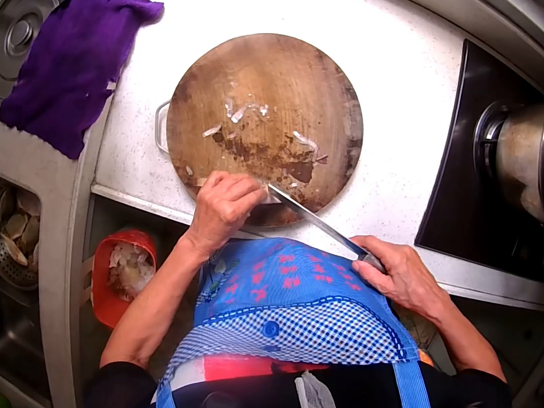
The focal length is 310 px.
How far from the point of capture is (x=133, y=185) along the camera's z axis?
1.734ft

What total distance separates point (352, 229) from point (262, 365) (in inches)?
14.58

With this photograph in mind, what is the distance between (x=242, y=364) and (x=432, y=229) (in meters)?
0.48

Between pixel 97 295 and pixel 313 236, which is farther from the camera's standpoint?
pixel 97 295

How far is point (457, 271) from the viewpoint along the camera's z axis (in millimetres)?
573

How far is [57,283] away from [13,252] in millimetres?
341

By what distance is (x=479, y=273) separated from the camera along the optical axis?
58.5 cm

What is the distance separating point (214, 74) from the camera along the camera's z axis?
0.46 meters

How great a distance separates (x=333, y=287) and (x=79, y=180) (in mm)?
464

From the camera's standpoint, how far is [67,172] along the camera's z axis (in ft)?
1.56

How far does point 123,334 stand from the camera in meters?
0.34

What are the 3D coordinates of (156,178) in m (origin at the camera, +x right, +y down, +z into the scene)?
(-0.210, -0.046, 0.525)

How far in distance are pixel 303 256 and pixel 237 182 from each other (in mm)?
129

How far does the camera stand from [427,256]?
560 mm

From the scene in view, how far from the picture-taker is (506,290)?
1.990 feet

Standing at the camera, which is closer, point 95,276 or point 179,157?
point 179,157

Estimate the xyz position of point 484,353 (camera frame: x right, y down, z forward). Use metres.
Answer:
(0.288, 0.202, 0.297)

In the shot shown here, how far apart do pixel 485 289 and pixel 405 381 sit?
1.948ft

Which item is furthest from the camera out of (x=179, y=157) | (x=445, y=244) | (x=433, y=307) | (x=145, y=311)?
(x=445, y=244)

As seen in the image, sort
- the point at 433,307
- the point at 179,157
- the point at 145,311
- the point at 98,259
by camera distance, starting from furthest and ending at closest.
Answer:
the point at 98,259 → the point at 179,157 → the point at 145,311 → the point at 433,307

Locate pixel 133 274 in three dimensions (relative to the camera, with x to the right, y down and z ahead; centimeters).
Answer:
(-35.9, 18.6, 71.8)

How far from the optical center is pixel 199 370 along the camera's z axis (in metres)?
0.21
